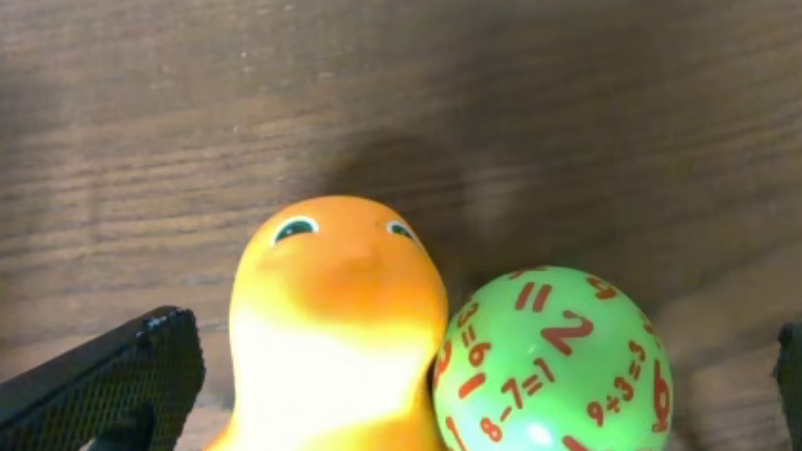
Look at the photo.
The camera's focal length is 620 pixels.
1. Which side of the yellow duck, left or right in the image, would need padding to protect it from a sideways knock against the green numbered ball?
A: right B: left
A: right
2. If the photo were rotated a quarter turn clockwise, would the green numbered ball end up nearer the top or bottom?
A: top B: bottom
B: bottom
